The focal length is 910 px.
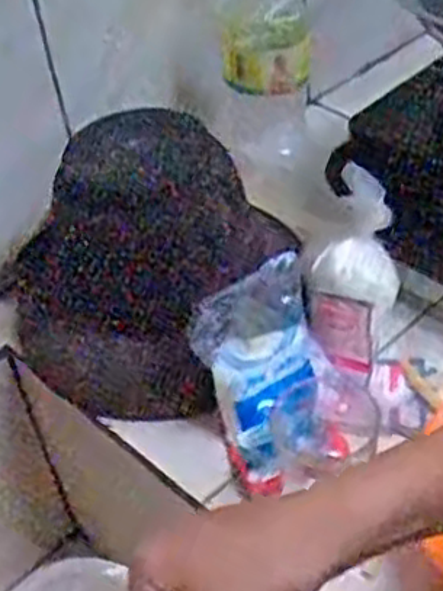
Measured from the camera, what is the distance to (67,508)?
0.88 metres

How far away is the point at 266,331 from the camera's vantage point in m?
0.65

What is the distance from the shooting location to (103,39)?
0.74 meters

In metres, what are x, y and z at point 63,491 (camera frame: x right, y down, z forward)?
(-0.149, 0.186, 0.866)

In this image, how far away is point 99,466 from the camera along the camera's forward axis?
0.86 metres

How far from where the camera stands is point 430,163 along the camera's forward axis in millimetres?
725

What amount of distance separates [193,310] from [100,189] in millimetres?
112

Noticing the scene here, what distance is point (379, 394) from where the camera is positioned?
67.9 centimetres

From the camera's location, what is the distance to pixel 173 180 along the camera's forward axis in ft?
2.14

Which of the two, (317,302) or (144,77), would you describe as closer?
(317,302)

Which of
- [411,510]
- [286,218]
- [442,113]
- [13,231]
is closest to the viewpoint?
[411,510]

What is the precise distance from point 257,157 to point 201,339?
0.27m

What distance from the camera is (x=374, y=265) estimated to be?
0.70 meters

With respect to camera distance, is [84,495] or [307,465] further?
[84,495]

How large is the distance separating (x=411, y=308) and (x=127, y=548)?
375mm

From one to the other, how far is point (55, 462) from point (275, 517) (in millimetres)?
538

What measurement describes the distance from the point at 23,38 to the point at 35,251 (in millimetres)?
176

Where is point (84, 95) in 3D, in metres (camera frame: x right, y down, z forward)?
(-0.113, -0.166, 0.766)

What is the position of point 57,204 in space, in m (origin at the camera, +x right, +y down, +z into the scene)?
(-0.118, -0.066, 0.662)

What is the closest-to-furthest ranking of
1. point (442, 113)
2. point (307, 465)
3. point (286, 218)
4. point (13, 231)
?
point (307, 465) → point (442, 113) → point (13, 231) → point (286, 218)

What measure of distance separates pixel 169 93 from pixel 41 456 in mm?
349

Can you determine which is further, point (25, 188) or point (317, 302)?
point (25, 188)

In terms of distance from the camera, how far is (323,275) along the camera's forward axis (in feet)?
2.24
